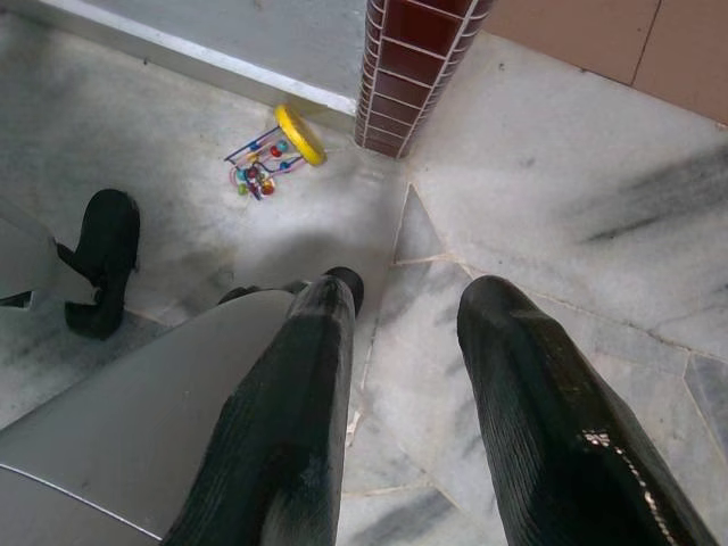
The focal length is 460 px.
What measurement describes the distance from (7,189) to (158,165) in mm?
207

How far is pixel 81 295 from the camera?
1.820 feet

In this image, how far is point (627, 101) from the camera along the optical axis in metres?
0.647

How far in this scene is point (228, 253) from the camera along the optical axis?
0.631 meters

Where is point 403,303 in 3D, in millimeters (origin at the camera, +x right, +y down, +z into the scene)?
(54, 48, 641)

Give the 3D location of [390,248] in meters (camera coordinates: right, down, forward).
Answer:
(0.036, -0.028, 0.637)

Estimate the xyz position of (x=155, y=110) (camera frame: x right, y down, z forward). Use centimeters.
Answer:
(-28.7, -21.6, 62.4)

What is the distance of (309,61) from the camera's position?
1.505ft

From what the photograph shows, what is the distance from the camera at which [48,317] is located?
24.51 inches

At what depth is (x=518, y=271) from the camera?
0.648 m

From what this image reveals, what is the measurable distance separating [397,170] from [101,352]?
0.478 meters

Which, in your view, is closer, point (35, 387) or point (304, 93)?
point (304, 93)

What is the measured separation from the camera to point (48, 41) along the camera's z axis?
61.8 centimetres

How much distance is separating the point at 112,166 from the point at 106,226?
0.291ft

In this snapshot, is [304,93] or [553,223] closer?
[304,93]

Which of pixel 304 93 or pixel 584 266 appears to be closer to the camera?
pixel 304 93

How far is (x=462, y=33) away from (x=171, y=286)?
0.512 meters

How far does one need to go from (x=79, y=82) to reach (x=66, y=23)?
7.2 centimetres

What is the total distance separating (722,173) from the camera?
0.658 meters

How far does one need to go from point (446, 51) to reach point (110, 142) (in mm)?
519

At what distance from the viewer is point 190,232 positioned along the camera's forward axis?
0.630m
